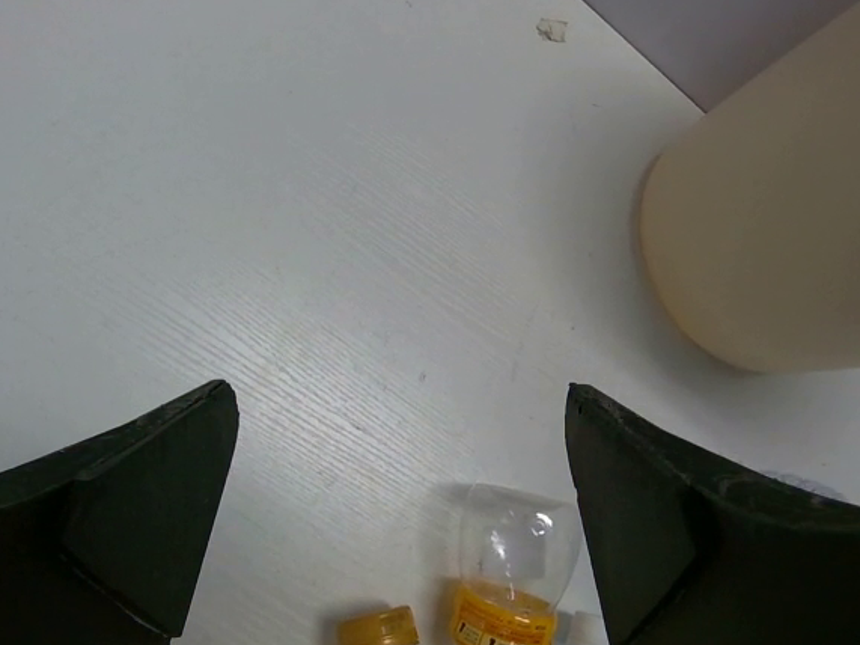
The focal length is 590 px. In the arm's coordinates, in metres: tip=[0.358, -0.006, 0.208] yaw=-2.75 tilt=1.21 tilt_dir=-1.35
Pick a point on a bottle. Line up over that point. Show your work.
Bottle: at (518, 535)
Where the gripper would land: (265, 452)
Offset right in the picture ≈ 0.154 m
Offset up in the picture ≈ -0.044 m
Picture right, in the arm's axes = (cos(yaw), sin(yaw)) = (cos(-2.75), sin(-2.75)) = (-0.924, -0.382)
Picture up, in the arm's axes = (-sin(yaw), cos(yaw)) = (0.382, -0.924)
Move = offset right × picture right + offset up × picture up = 0.154 × (-0.924, -0.382) + (-0.044) × (0.382, -0.924) = (-0.159, -0.018) m
Target = tip + move = (0.358, -0.006) + (-0.159, -0.018) = (0.199, -0.024) m
Length of the move = √((-0.159)² + (-0.018)²) = 0.160 m
Lined up before the move (within 0.02 m)? 0.160 ≥ 0.02, so no
